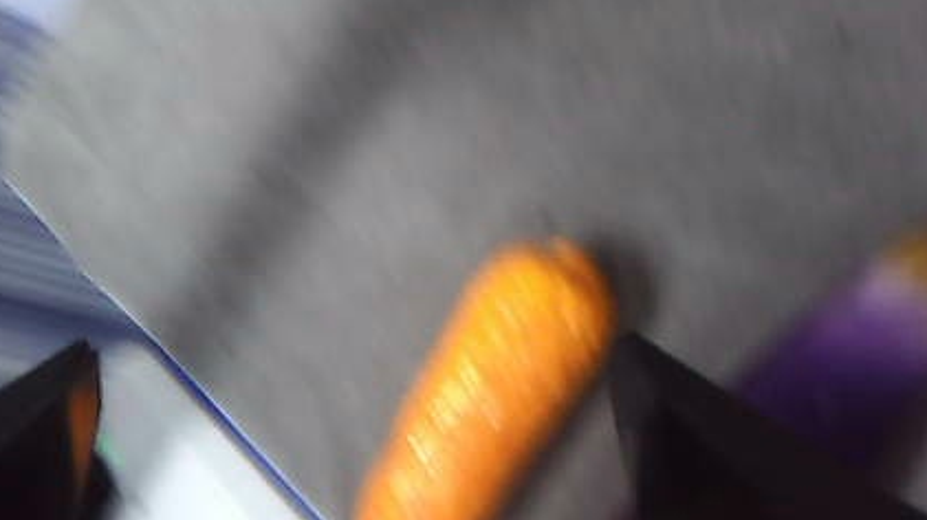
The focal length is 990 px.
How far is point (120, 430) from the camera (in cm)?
52.3
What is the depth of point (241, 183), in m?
0.525
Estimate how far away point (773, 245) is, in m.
0.318
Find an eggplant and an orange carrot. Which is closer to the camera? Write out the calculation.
Eggplant: pixel (877, 320), depth ≈ 28.7 cm
Orange carrot: pixel (481, 410), depth ≈ 32.8 cm
Compare the depths: 28.7 < 32.8
Closer: eggplant
